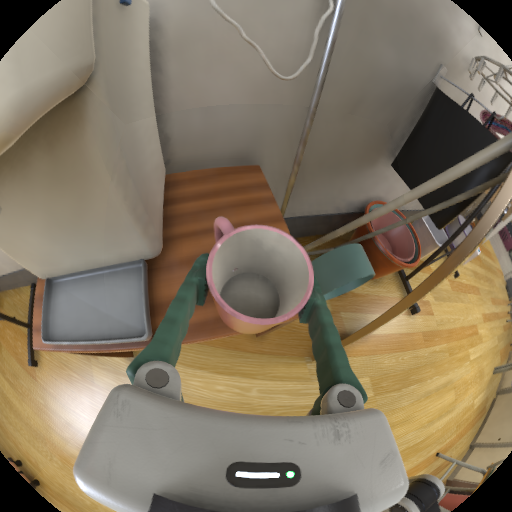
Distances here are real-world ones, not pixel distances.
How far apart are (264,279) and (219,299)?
0.109 metres

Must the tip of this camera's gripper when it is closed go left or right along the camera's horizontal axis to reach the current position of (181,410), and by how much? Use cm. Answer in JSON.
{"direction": "left", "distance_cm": 2.1}

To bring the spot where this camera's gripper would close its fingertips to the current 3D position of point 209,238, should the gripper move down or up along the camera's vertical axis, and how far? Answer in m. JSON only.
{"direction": "up", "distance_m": 0.050}

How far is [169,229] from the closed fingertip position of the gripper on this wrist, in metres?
0.203

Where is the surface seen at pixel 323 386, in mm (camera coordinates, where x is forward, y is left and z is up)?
(82, -36, -69)

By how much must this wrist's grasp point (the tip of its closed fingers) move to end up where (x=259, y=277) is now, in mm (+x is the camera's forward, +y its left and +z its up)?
(52, -4, -3)

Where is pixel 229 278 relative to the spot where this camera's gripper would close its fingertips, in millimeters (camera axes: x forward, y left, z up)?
(45, 31, -4)

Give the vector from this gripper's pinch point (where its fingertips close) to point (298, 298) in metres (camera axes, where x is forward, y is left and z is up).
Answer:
(-0.028, -0.033, -0.011)

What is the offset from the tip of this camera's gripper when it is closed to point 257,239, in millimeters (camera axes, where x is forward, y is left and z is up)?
(-5, -1, 37)

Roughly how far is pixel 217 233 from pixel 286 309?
3.95 inches

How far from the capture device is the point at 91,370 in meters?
0.449

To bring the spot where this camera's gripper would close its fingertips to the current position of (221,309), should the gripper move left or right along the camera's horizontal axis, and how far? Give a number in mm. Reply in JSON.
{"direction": "left", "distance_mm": 25}

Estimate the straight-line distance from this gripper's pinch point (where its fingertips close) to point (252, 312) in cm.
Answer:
5.0

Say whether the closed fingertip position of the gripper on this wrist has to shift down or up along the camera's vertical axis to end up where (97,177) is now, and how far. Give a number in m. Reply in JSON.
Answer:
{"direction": "up", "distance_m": 0.090}

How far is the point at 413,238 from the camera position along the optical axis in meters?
0.692

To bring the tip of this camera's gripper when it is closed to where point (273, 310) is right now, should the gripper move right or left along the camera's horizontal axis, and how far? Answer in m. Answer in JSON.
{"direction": "right", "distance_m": 0.019}

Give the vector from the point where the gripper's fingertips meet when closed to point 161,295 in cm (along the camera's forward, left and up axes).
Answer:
(7.3, 13.4, -3.4)

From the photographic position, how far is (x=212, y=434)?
0.115ft

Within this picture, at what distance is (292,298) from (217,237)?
98 millimetres

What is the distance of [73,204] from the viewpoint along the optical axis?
12.7cm
